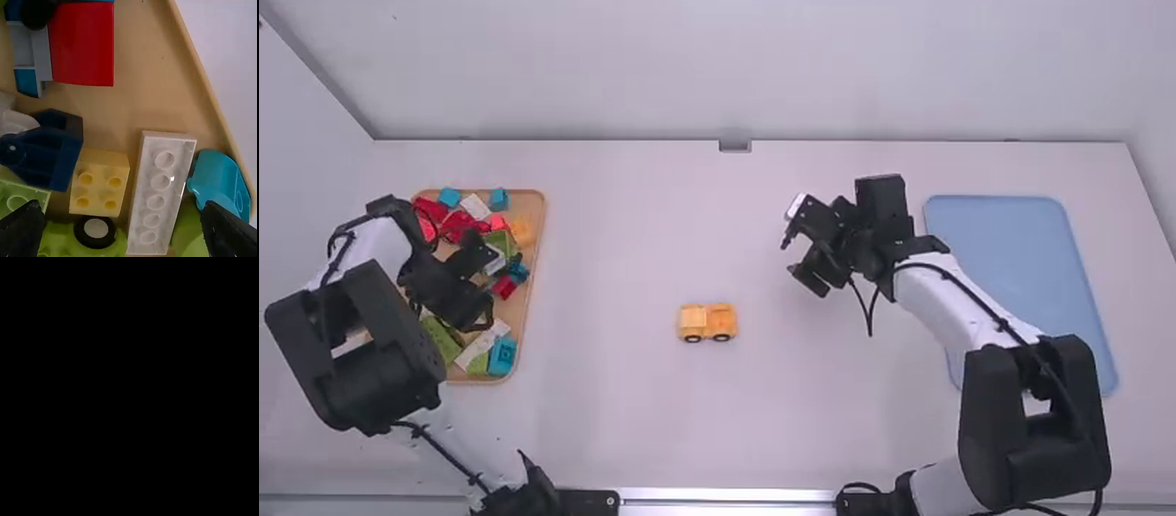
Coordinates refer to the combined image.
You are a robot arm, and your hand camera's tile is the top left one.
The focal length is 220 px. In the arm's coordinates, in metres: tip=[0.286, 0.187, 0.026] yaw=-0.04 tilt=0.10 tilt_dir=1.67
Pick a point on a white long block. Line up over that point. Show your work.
White long block: at (159, 191)
Spot straight below the gripper: (122, 172)
Gap right in the image ≈ 0.025 m
Gap up in the image ≈ -0.020 m
Image right, in the arm's axes = (cos(yaw), sin(yaw)) = (cos(-0.04), sin(-0.04)) = (0.999, -0.040)
Image up, in the arm's axes = (-sin(yaw), cos(yaw)) = (0.040, 0.999)
Move = gap right × image right + gap up × image up = 0.025 × (0.999, -0.040) + (-0.020) × (0.040, 0.999) = (0.024, -0.021) m
Goal = tip + move = (0.286, 0.187) + (0.024, -0.021) = (0.310, 0.166) m
Length of the move = √(0.024² + (-0.021)²) = 0.032 m
Lined up already (within 0.02 m)? 0.032 ≥ 0.02, so no
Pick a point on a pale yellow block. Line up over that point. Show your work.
Pale yellow block: at (99, 182)
Spot straight below the gripper: (122, 172)
Gap right in the image ≈ -0.014 m
Gap up in the image ≈ -0.006 m
Image right, in the arm's axes = (cos(yaw), sin(yaw)) = (cos(-0.04), sin(-0.04)) = (0.999, -0.040)
Image up, in the arm's axes = (-sin(yaw), cos(yaw)) = (0.040, 0.999)
Move = gap right × image right + gap up × image up = -0.014 × (0.999, -0.040) + (-0.006) × (0.040, 0.999) = (-0.014, -0.005) m
Goal = tip + move = (0.286, 0.187) + (-0.014, -0.005) = (0.272, 0.182) m
Length of the move = √((-0.014)² + (-0.005)²) = 0.015 m
Lined up already (within 0.02 m)? 0.015 < 0.02, so yes
